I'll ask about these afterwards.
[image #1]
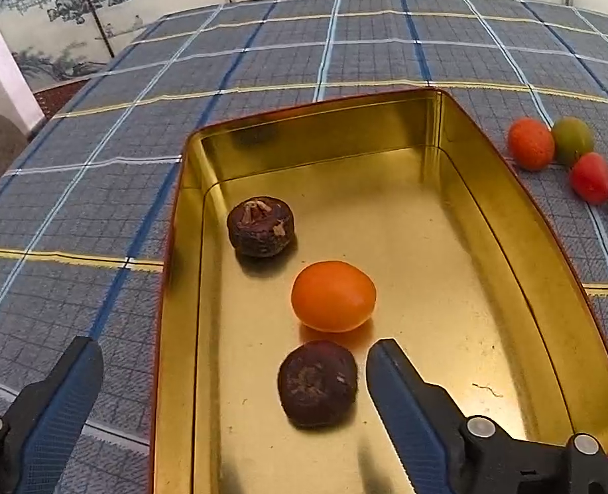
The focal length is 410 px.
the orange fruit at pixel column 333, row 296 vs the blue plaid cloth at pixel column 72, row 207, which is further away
blue plaid cloth
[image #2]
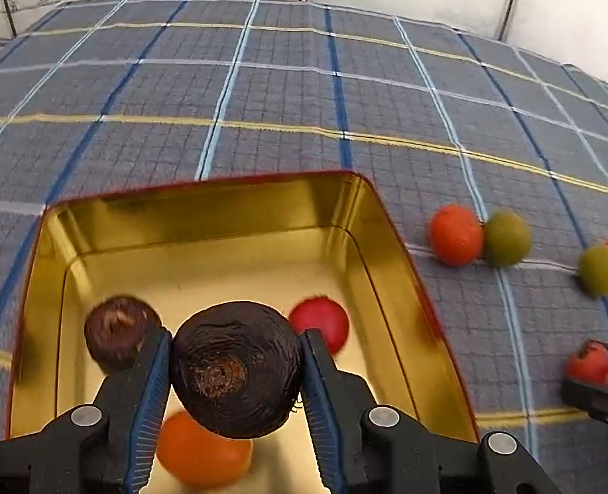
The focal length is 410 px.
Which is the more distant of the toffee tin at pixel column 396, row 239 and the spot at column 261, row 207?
spot at column 261, row 207
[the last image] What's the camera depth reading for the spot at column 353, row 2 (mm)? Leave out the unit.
804
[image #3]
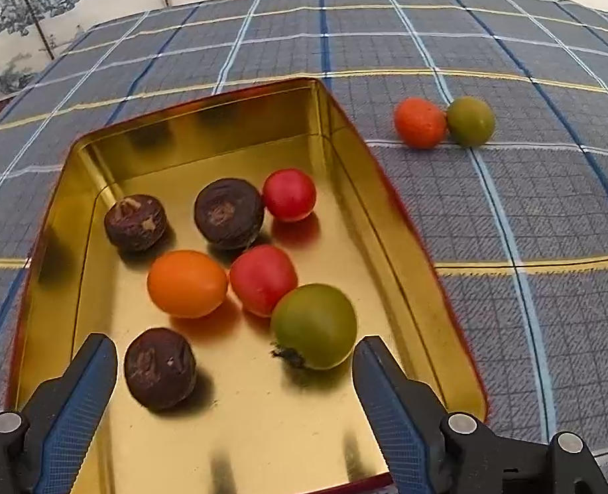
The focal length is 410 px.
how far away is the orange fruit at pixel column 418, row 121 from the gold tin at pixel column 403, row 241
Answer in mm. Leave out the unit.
114
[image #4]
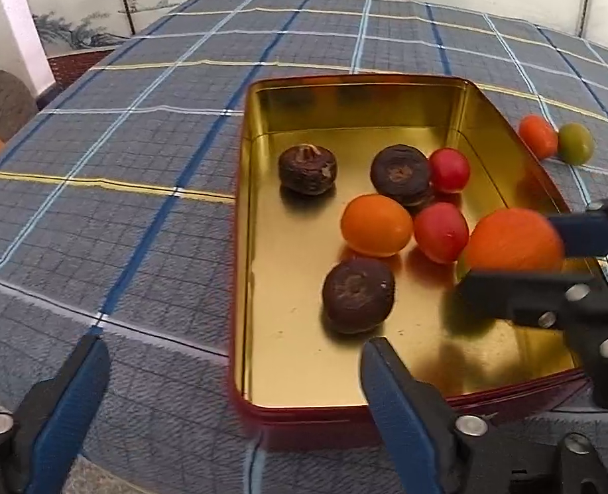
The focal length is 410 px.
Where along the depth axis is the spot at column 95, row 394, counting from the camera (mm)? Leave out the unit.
88
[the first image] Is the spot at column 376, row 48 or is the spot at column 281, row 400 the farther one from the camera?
spot at column 376, row 48
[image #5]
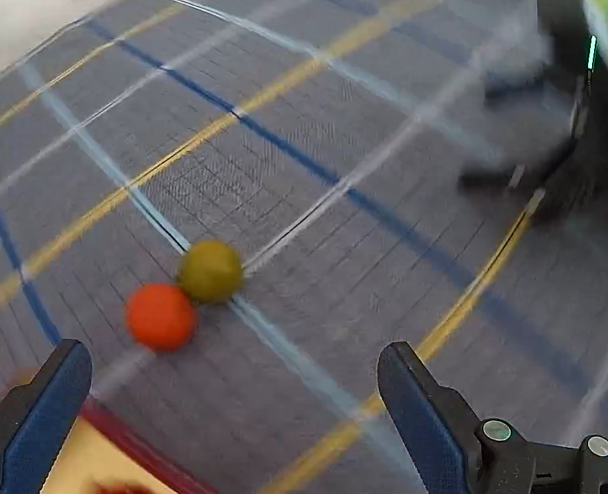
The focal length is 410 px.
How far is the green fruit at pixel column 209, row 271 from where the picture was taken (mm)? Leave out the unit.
216
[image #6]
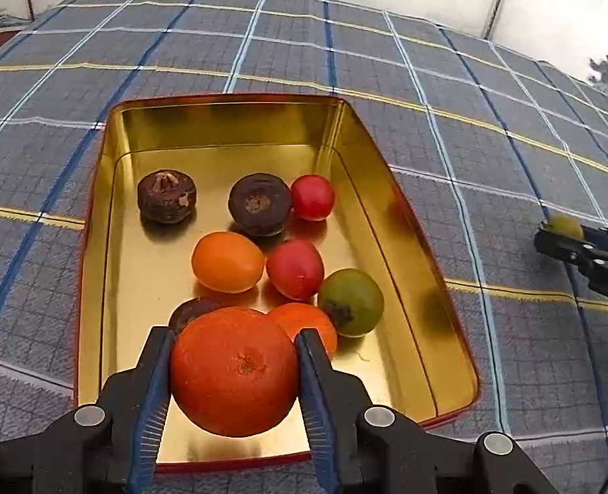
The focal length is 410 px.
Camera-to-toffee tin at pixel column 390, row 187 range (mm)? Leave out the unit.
248
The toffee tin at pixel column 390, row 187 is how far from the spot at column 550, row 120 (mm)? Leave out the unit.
406
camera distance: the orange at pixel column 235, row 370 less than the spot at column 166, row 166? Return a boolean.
true
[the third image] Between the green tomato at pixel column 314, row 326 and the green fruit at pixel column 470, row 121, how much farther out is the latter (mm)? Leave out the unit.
92
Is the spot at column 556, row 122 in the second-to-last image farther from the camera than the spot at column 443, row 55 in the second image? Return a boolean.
false
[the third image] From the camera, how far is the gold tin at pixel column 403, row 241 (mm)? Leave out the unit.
180
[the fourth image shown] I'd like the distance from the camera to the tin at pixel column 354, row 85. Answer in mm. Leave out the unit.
286
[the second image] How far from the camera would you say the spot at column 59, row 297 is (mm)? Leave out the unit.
185
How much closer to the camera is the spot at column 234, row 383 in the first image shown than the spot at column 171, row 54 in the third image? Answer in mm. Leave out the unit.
253
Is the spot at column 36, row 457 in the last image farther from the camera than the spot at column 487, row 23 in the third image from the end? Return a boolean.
false
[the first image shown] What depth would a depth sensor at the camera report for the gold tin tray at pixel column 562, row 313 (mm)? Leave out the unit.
158
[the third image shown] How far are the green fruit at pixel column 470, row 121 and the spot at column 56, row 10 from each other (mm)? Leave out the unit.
1378
